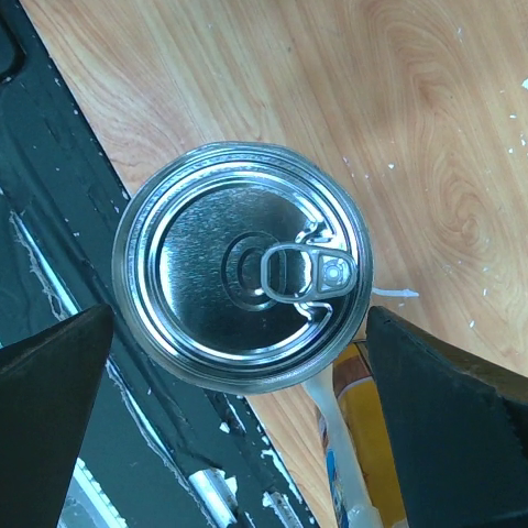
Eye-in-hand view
[request] How wide is the can at [243, 253] where the fingers would close on it, in inches?
[reply] 3.4 inches
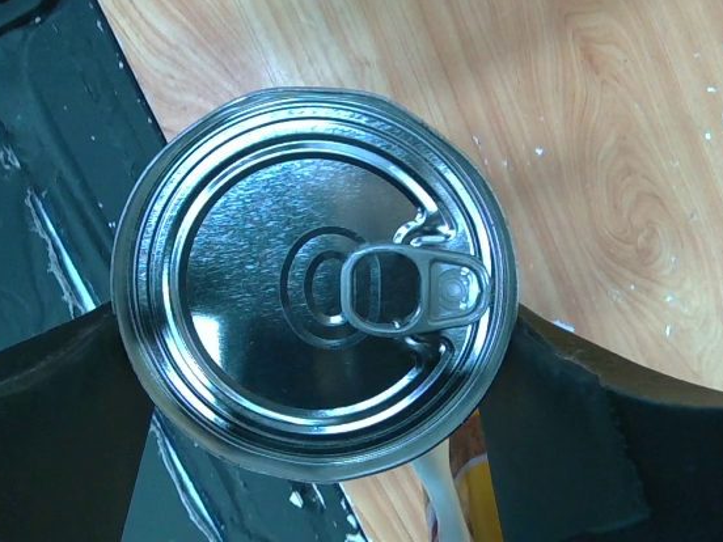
[request] How wide is the silver-topped blue-labelled can where the fingers would close on it, in inches?
[reply] 3.3 inches
